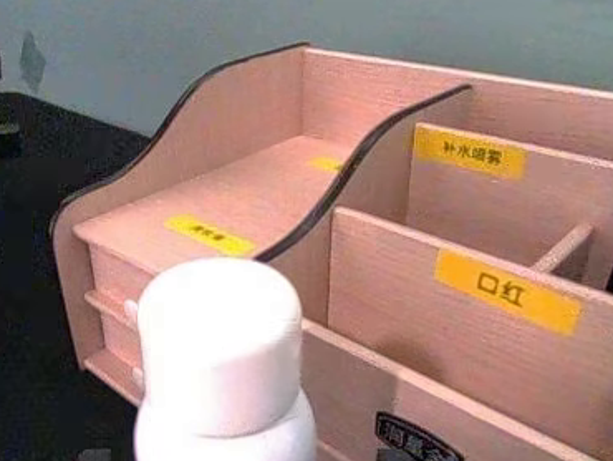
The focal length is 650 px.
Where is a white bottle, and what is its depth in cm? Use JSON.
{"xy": [226, 430], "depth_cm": 13.8}
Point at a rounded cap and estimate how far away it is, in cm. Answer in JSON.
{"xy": [219, 320], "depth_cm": 13.3}
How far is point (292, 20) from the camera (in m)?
0.493
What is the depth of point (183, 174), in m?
0.353
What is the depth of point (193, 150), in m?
0.352
